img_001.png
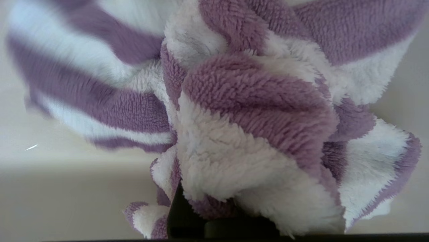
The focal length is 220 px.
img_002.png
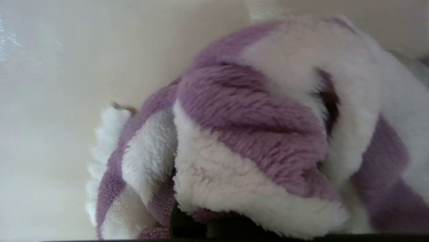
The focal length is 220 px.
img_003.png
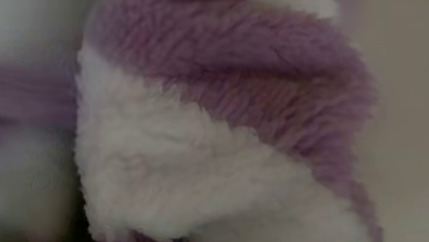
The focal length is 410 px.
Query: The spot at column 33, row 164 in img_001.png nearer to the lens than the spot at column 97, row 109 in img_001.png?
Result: No
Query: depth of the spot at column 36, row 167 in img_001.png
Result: ~17.9 centimeters
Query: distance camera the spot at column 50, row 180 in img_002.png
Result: ~12.6 centimeters
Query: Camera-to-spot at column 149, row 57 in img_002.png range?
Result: ~9.6 centimeters
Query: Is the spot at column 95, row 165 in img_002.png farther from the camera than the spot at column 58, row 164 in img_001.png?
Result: No
